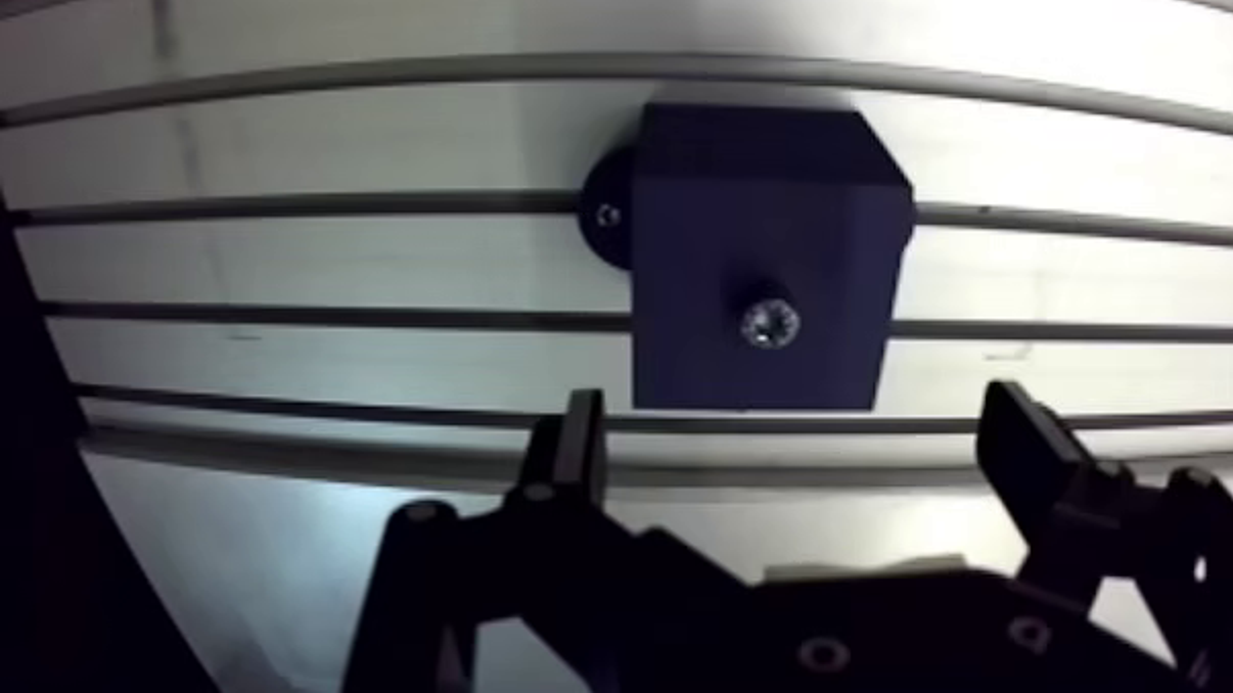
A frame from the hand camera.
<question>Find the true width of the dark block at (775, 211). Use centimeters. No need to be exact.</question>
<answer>about 7 cm</answer>
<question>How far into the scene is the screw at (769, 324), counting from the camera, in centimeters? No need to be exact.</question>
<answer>about 21 cm</answer>
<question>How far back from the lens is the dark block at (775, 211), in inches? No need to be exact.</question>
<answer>about 8 in</answer>
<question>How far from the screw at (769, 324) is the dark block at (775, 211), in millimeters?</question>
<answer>about 31 mm</answer>
